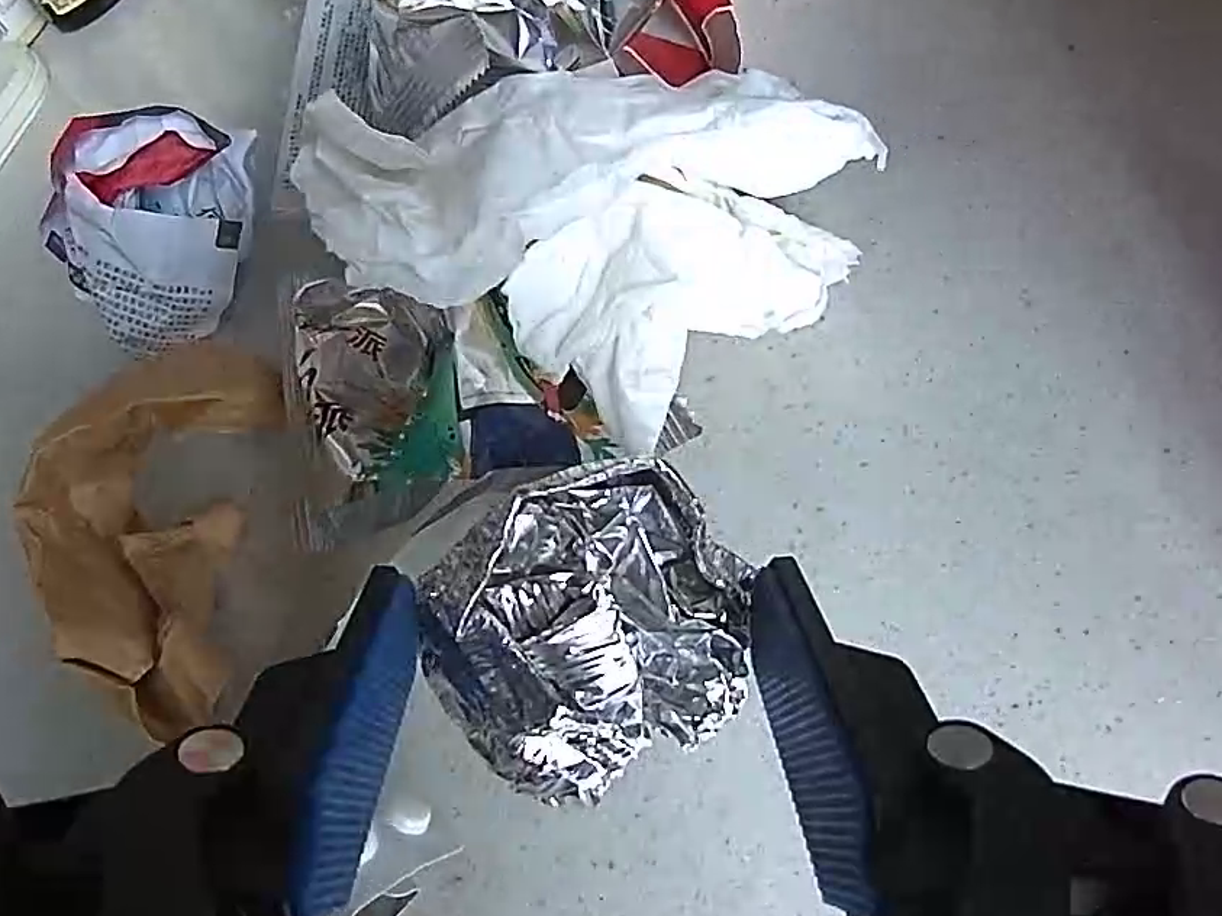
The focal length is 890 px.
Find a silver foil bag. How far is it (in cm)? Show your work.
Pixel: (582, 616)
Endpoints: (459, 723), (712, 539)
Apparent span = √((712 - 459)² + (723 - 539)²) = 313 px
True span ≈ 4.3 cm
Distance = focal length × true span / apparent span = 890 × 4.3 / 313 = 12.2 cm
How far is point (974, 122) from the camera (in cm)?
20.4
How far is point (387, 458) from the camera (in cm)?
13.9
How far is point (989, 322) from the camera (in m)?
0.178
